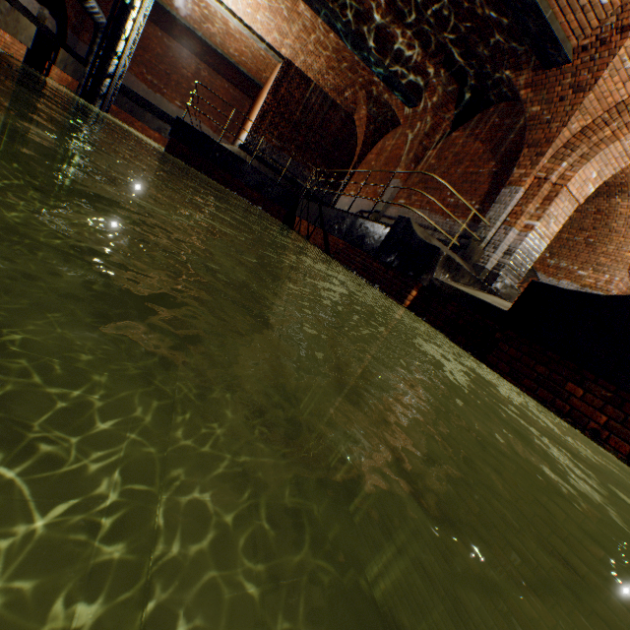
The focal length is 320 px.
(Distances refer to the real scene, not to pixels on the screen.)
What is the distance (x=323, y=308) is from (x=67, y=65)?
1513 centimetres

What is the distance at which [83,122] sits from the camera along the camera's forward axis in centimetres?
1162

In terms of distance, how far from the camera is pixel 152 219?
11.6 metres

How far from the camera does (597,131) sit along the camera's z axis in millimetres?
6082

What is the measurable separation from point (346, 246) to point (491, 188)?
12.7 feet

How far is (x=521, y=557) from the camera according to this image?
2871 mm

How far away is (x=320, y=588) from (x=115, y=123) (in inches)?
907

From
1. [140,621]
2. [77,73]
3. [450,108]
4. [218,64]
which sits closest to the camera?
[140,621]

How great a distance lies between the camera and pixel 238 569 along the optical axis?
3.96 meters

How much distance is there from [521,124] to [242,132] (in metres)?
13.7

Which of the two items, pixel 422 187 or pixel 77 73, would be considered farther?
pixel 77 73

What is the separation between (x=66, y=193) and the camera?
1240cm

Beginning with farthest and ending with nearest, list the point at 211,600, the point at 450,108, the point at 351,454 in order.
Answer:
the point at 450,108 > the point at 351,454 > the point at 211,600

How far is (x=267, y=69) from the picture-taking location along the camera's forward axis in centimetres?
1571

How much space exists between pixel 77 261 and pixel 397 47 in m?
11.0

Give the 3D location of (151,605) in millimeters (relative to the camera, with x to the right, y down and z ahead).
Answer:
(-1719, 3052, 3305)

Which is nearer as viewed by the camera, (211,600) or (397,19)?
(211,600)

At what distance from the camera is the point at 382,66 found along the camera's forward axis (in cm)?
953

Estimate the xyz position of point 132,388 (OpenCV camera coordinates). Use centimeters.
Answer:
(-349, 140, 602)

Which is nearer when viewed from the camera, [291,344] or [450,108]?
[291,344]

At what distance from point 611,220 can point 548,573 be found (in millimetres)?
10916

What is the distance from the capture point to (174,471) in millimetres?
4832

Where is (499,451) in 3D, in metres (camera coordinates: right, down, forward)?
(1.97, 1.45, 3.36)
